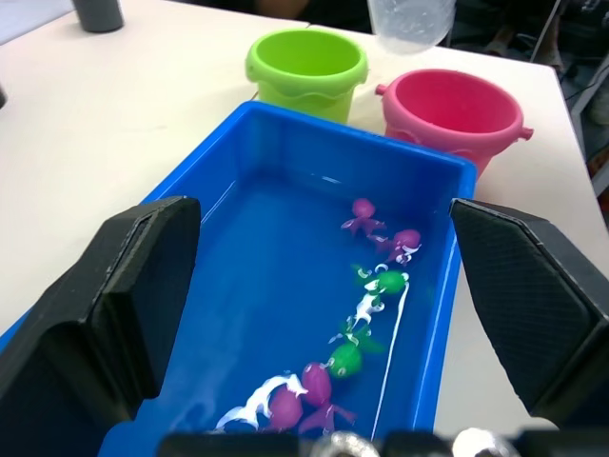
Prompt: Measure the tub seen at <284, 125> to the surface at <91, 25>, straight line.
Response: About 19.3 inches.

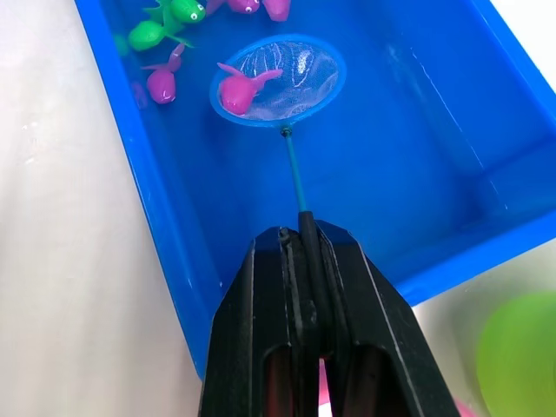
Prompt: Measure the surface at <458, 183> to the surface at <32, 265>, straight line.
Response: About 9.9 inches.

